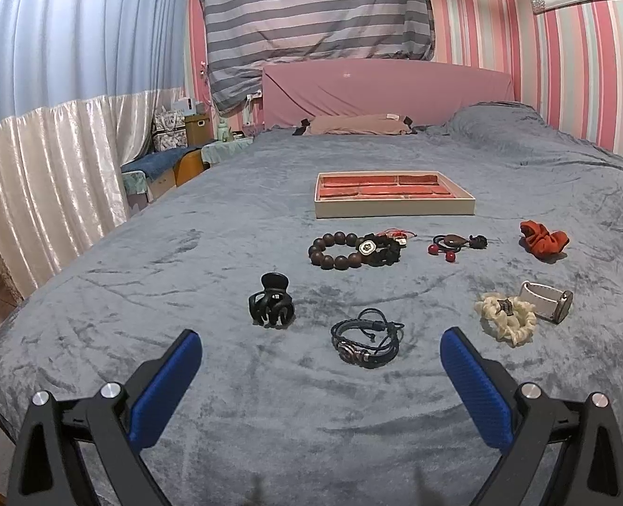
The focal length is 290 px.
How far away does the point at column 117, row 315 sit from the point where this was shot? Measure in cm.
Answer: The camera is 32.0 cm from the point at column 117, row 315.
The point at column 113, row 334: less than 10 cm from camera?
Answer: Nope.
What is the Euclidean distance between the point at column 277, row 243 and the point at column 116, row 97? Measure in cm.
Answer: approx 188.4 cm
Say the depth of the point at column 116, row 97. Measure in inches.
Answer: It's 56.1 in away.
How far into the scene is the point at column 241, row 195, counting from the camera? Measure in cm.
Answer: It's about 72.4 cm away.
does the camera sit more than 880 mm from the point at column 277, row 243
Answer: Nope.
